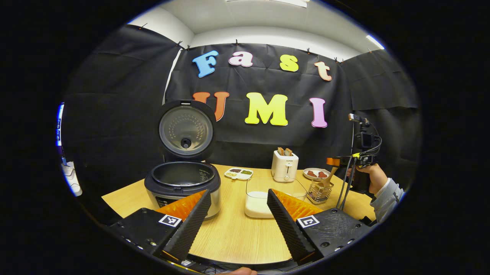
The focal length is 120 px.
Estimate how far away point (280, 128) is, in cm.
90.9
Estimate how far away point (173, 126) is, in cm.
37.1
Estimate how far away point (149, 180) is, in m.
0.23
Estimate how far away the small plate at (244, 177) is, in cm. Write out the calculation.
True span: about 16.1 cm
Edges: (224, 172), (252, 174)
Span in pixels = sqrt((252 - 224)^2 + (174 - 172)^2) = 28 px
Depth = focal length * true span / span in pixels = 120 * 16.1 / 28 = 69.0 cm
